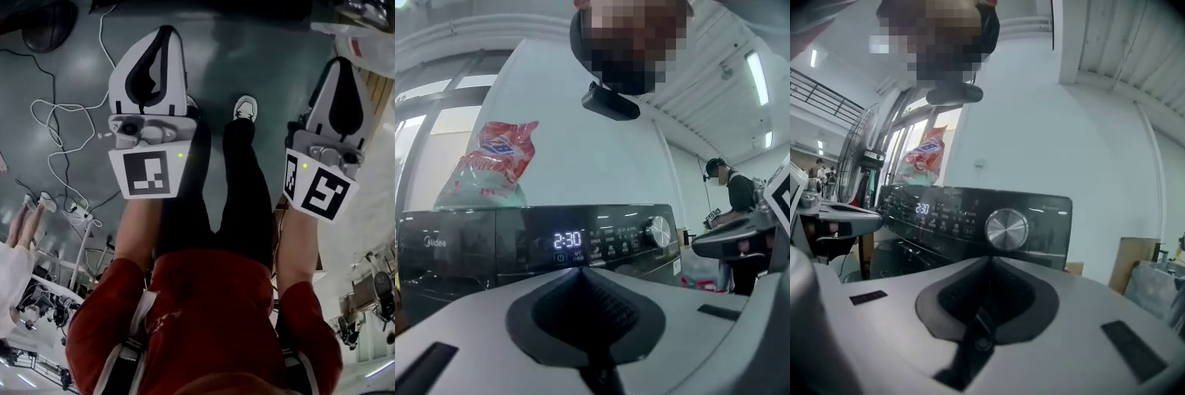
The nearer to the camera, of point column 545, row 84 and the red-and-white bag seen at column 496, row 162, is the red-and-white bag seen at column 496, row 162.
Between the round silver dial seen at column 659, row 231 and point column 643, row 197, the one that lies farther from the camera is point column 643, row 197.
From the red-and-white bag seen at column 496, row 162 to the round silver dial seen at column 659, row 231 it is 14.0 inches.
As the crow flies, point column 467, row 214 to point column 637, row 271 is 12.0 inches.
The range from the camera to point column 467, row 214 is 5.5 inches.
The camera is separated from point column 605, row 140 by 54.2 inches.
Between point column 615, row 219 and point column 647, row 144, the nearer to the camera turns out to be point column 615, row 219.
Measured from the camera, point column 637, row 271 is 8.9 inches away.
